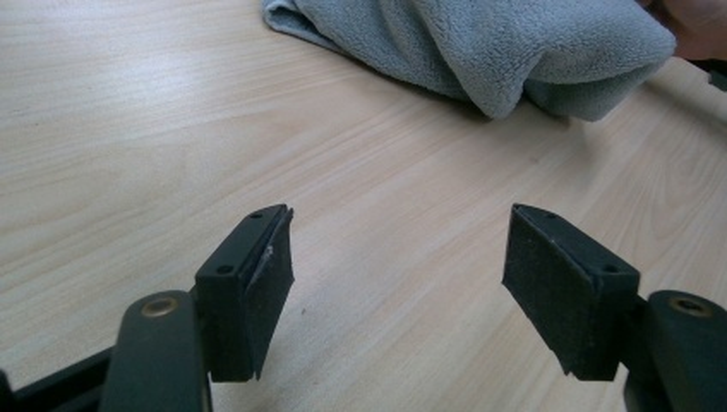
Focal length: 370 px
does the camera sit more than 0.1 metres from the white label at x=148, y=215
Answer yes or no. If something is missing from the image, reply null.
null

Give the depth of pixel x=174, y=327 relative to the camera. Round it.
0.06 metres

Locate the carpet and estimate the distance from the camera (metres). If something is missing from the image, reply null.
null

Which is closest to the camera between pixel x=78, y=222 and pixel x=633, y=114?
pixel x=78, y=222

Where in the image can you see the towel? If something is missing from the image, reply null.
x=496, y=43

